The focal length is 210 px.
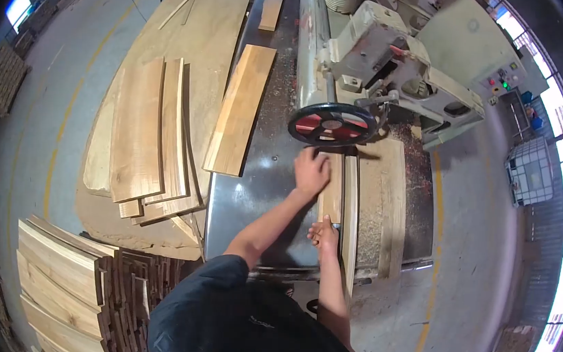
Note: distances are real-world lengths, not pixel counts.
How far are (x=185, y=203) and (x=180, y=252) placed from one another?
16.9cm

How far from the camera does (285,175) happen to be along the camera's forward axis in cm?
66.4

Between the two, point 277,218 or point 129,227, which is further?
point 129,227

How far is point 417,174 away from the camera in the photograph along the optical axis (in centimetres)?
76.5

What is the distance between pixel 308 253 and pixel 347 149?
1.195ft

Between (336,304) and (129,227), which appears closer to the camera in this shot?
(336,304)

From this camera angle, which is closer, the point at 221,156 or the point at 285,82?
the point at 221,156

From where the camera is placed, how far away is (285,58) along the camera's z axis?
753 millimetres

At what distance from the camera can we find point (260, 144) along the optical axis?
66.1 centimetres

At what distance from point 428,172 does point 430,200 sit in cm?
12.3

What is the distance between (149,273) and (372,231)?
0.847 metres

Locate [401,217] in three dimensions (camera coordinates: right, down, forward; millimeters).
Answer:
(442, 149, 677)

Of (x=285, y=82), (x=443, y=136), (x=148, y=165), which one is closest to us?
(x=148, y=165)

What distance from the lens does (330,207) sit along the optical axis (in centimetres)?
63.2

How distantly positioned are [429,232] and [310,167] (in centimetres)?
62.3

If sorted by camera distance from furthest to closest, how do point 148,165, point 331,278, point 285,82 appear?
point 285,82
point 148,165
point 331,278

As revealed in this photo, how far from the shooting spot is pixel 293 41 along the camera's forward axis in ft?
2.564

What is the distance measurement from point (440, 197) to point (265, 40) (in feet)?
7.671

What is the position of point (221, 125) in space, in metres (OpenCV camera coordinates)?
(-0.187, -0.159, 0.629)

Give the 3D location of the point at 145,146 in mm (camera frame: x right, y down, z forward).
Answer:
(-412, -92, 536)

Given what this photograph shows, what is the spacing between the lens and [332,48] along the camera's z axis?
505 mm

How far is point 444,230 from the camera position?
1851 mm

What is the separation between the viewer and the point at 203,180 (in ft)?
2.029
